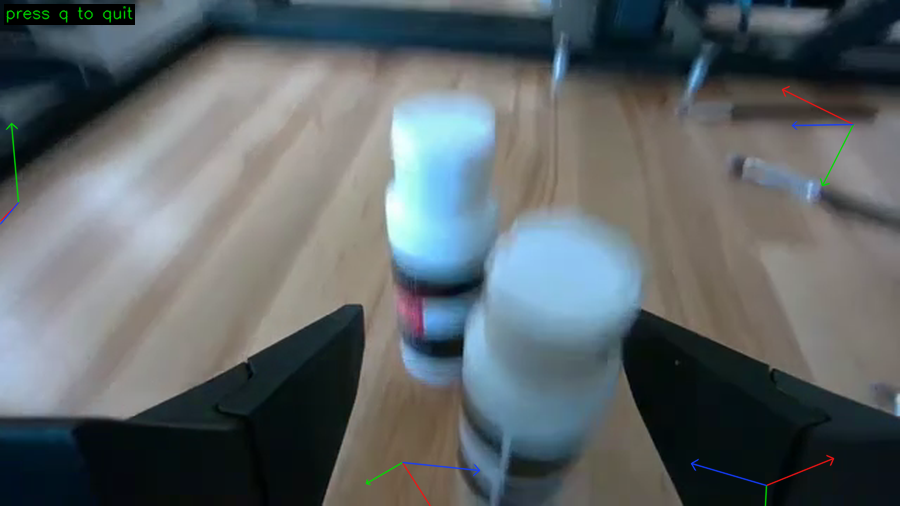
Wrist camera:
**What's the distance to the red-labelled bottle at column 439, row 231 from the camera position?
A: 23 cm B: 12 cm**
B

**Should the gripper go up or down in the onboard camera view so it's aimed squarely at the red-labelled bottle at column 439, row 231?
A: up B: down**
A

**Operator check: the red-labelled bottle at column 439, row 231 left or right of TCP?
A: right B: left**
B

